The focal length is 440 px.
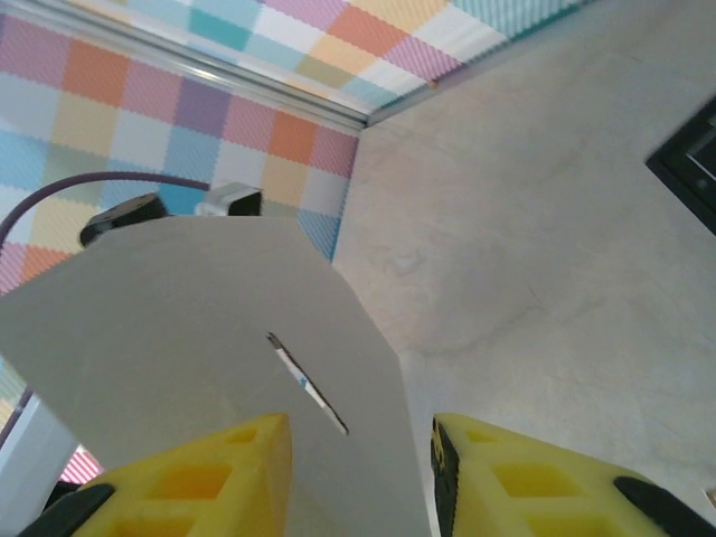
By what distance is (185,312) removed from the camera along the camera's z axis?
13.3 cm

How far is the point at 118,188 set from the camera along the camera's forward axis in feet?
2.509

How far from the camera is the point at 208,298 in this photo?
0.487 feet

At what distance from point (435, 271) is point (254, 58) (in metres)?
0.494

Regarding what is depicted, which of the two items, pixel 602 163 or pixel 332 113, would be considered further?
pixel 332 113

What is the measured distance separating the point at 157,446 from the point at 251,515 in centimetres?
5.2

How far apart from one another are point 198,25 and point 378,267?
1.527 ft

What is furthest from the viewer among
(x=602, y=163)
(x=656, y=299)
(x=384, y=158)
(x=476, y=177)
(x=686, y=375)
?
(x=384, y=158)

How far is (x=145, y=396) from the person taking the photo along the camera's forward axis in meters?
0.108

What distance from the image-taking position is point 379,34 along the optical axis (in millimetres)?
578

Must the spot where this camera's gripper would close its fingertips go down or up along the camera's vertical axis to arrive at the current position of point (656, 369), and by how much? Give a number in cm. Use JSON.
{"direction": "down", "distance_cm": 3.1}

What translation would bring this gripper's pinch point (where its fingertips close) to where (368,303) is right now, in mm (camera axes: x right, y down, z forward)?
(23, 17, 593)

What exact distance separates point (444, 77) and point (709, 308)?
0.480m

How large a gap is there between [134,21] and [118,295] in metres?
0.775

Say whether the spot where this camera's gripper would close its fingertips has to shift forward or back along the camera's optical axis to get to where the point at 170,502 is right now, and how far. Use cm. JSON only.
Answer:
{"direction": "back", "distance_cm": 3.4}

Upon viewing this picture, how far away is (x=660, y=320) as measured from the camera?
11.51 inches

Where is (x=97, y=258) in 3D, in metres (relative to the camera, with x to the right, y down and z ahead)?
(-0.072, -0.003, 0.123)

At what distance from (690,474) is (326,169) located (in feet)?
2.523

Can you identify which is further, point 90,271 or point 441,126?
point 441,126

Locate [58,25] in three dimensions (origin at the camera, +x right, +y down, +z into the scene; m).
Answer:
(-0.475, -0.396, 0.704)

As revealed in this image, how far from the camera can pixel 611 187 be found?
0.345 meters

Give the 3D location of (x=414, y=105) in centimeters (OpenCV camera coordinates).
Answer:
(9.9, -26.2, 70.0)

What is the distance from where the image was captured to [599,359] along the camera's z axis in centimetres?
32.6

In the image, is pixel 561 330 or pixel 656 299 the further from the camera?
pixel 561 330

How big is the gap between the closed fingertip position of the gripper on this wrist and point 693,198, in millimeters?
263

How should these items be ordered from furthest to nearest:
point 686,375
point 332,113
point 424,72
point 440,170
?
1. point 332,113
2. point 424,72
3. point 440,170
4. point 686,375

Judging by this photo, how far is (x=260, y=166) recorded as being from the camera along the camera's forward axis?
0.855 metres
